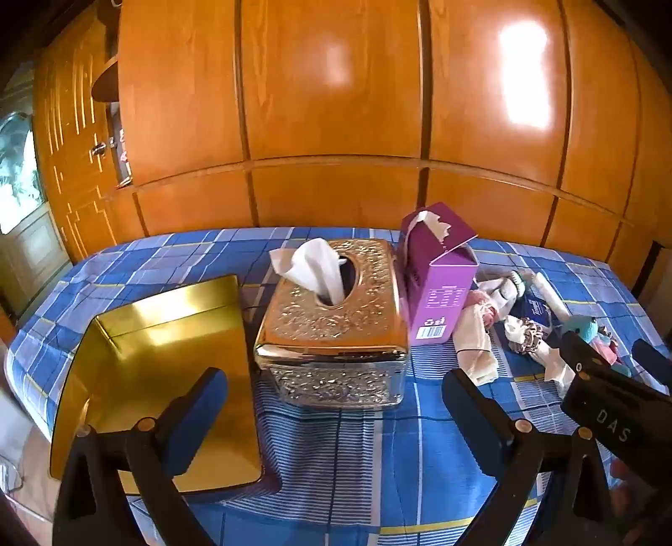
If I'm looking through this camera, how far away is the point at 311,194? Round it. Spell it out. fifty-three centimetres
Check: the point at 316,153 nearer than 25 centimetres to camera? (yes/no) no
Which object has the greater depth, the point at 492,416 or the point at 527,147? the point at 527,147
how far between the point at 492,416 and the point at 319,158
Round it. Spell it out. fifty-three centimetres
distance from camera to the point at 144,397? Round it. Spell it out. twenty-three centimetres
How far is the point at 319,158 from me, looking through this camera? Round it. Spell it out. forty-eight centimetres
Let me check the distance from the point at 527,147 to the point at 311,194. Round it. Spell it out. fifty-two centimetres
